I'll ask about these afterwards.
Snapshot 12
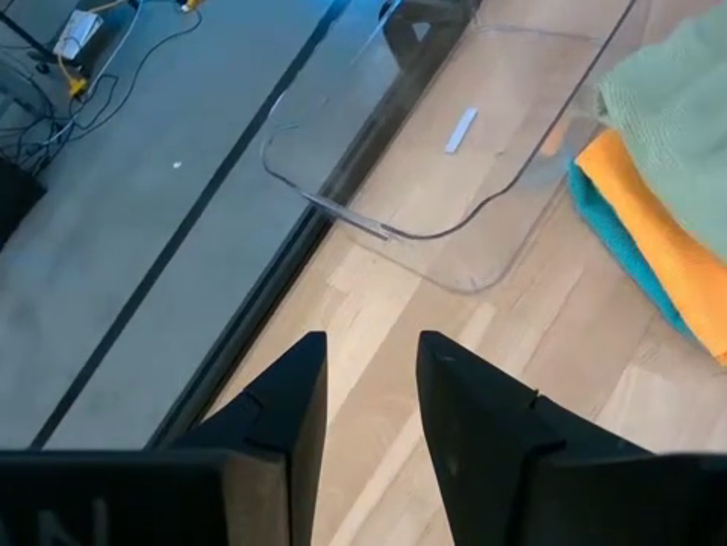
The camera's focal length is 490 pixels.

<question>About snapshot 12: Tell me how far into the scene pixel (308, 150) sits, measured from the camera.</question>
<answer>44.4cm</answer>
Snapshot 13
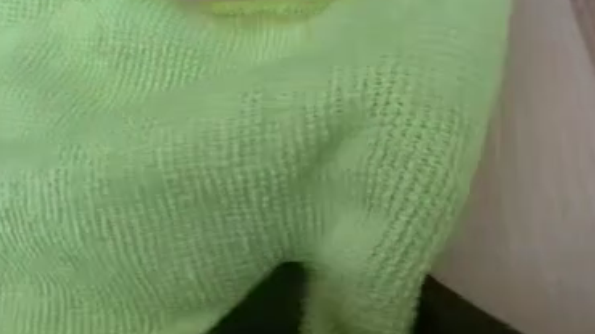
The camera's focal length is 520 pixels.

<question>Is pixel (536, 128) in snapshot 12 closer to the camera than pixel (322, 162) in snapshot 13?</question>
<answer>no</answer>
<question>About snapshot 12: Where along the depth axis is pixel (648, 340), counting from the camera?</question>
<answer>29.4cm</answer>
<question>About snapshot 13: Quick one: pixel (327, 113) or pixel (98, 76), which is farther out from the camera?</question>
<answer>pixel (98, 76)</answer>
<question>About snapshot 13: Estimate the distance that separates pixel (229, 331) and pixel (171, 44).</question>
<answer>8.2cm</answer>
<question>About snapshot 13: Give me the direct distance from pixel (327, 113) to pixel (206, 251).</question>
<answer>4.0cm</answer>
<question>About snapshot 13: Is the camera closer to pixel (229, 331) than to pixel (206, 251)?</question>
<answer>yes</answer>
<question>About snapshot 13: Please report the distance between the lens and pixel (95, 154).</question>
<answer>12.2cm</answer>
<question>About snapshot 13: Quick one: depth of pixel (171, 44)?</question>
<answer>13.1cm</answer>
